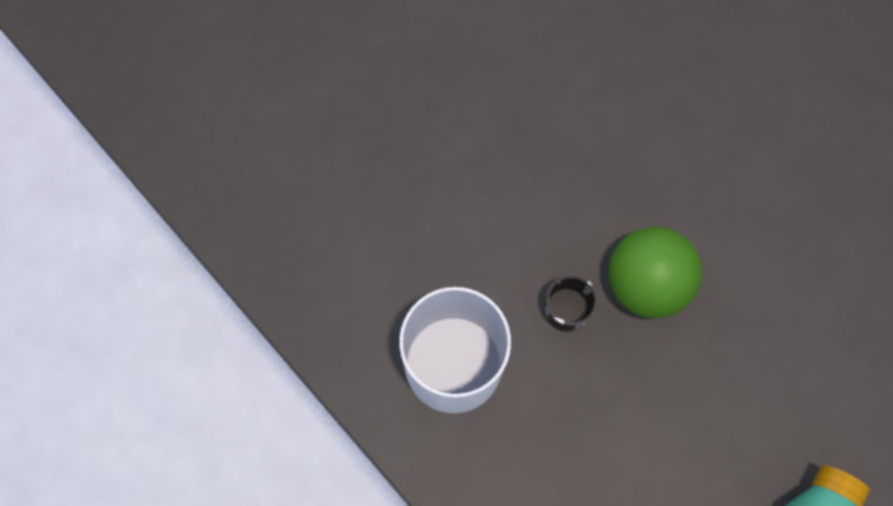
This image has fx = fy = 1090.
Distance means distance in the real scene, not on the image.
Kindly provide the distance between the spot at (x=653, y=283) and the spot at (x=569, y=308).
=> 6.6 cm
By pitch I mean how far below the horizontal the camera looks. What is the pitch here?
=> 75°
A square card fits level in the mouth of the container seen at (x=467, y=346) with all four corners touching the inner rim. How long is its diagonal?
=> 5.9 cm
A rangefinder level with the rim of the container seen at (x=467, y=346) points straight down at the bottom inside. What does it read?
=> 8.2 cm
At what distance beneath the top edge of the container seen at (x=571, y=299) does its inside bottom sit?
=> 2.7 cm
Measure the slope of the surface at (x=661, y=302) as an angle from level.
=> 53°
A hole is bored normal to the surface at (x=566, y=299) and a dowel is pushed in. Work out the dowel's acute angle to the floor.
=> 90°
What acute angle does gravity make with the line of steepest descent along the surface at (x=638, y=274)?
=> 55°
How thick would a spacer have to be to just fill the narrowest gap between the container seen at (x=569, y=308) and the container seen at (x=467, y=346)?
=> 3.4 cm
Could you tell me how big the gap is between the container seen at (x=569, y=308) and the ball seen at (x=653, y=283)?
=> 1.1 cm
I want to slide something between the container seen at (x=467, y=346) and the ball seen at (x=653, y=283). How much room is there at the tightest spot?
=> 7.6 cm
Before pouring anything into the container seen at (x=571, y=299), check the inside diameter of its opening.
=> 2.8 cm
